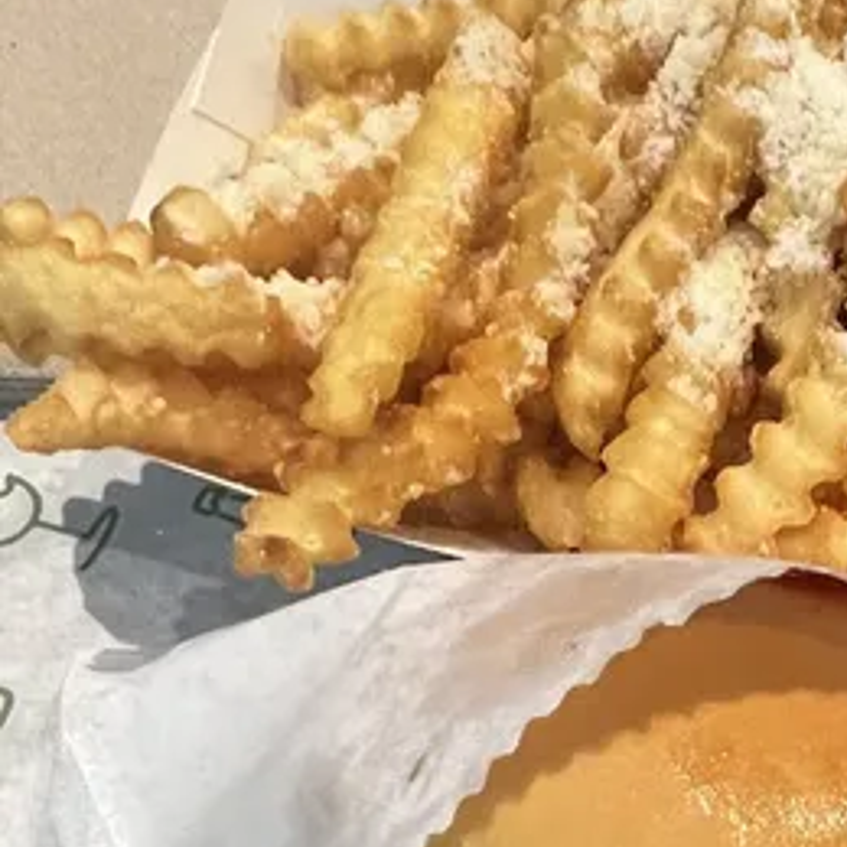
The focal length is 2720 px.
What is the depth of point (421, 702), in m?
0.34
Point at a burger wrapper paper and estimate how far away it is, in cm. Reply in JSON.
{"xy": [350, 803], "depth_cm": 33.3}
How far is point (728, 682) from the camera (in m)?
0.34
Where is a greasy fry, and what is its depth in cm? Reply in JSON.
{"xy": [483, 359], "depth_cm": 36.0}
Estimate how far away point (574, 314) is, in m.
0.37
